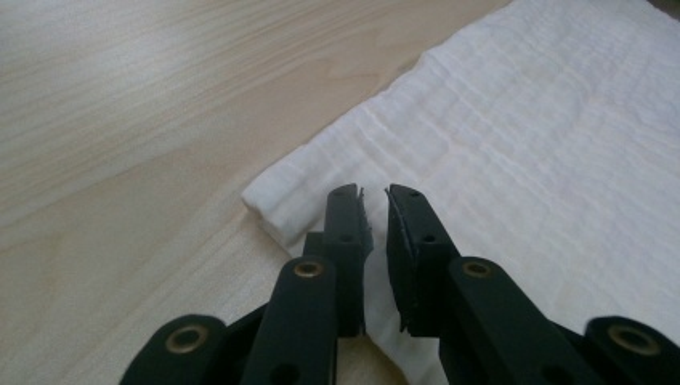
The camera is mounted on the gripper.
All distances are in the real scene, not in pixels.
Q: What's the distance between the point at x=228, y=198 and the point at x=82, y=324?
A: 0.052 m.
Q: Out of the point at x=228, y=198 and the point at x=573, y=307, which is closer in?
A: The point at x=573, y=307.
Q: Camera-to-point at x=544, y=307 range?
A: 0.095 m.
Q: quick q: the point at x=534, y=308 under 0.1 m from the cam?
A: Yes.
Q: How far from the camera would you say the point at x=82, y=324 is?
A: 0.092 m.
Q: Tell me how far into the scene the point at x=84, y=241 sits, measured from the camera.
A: 0.103 m.
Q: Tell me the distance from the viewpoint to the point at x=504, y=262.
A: 0.100 m.
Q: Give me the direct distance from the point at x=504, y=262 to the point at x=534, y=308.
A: 0.044 m.
